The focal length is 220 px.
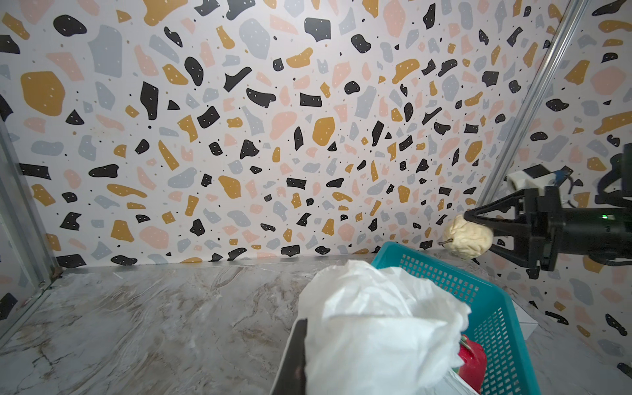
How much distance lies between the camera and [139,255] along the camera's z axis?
1.726 ft

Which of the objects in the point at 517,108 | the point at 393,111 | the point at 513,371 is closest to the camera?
the point at 513,371

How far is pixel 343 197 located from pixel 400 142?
0.207 meters

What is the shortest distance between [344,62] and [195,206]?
0.454 meters

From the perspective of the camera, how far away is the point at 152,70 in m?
0.396

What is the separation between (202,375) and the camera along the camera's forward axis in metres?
0.342

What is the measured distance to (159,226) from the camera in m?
0.513

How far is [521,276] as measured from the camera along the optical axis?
0.691 meters

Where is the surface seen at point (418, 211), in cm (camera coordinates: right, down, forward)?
(35.3, 1.0, 73.4)

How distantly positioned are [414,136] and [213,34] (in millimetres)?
520

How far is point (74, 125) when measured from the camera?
1.293 feet

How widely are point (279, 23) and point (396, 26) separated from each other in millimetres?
259

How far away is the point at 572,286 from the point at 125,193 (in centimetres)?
111.4

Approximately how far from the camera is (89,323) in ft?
1.258

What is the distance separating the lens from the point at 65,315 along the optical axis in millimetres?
388

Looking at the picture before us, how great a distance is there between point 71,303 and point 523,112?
119.5cm

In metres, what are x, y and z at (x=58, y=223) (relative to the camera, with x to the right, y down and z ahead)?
(-0.515, 0.028, 0.449)

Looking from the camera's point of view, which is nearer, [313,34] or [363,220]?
[313,34]

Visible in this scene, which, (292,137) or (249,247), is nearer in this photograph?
(292,137)

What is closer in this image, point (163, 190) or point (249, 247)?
point (163, 190)

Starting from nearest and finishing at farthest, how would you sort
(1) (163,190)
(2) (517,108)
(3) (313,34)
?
(3) (313,34) < (1) (163,190) < (2) (517,108)

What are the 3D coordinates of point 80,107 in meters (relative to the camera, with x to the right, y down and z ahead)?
(-0.404, -0.165, 0.387)

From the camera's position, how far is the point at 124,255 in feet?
1.691
